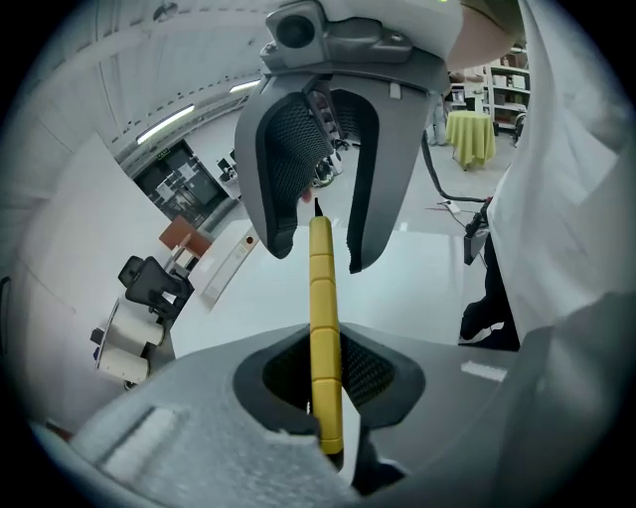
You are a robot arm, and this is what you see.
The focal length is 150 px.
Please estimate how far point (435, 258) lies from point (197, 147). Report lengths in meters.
5.52
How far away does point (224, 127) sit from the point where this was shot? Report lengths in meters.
3.41
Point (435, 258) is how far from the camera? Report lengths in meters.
0.22
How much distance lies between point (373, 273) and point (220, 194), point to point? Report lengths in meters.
5.35
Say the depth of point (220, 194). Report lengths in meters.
4.09
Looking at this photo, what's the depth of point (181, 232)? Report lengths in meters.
1.65
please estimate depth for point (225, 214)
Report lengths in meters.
3.93
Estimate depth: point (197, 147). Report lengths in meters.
3.04
